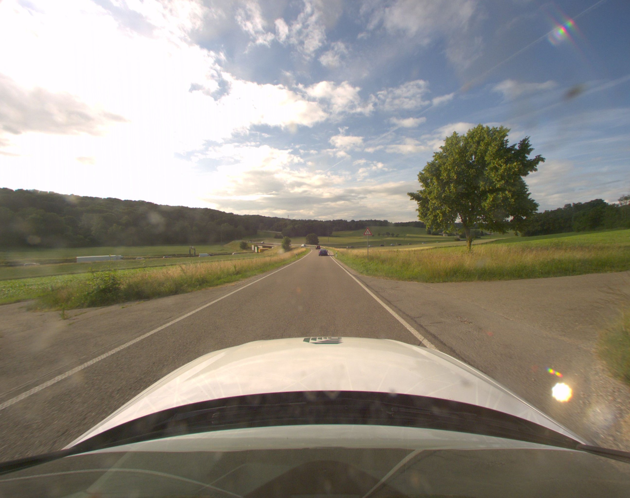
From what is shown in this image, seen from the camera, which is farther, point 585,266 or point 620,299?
point 585,266

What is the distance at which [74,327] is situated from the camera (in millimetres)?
5560

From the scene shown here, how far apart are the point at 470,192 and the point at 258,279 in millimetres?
17169

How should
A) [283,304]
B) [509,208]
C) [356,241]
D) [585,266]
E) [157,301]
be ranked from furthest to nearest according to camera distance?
[356,241]
[509,208]
[585,266]
[157,301]
[283,304]

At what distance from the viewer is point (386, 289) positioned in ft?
28.5

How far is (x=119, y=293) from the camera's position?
9474mm

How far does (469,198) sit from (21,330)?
2291cm

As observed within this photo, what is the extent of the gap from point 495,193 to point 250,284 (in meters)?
16.3

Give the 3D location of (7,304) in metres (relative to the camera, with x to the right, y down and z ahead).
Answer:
(-16.79, 3.03, 12.69)

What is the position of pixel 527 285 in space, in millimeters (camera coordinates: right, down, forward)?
(7060, 1252, 8003)

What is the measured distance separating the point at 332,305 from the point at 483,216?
18.5m

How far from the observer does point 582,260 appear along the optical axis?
33.5ft

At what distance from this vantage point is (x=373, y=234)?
71.4 ft

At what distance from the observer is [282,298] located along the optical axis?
24.0 feet

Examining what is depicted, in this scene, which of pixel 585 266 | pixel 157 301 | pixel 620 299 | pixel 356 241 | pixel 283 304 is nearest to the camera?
pixel 620 299

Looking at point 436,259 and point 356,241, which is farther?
point 356,241

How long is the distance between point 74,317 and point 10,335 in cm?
158

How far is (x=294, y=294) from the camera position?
7940 millimetres

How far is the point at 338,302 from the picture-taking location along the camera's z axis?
6.70 meters

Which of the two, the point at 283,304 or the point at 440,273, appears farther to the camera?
the point at 440,273

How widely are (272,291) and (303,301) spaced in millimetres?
2132

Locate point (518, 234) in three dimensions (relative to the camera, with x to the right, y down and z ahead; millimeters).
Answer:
(14357, -946, 16966)

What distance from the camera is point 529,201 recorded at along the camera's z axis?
16.5 metres
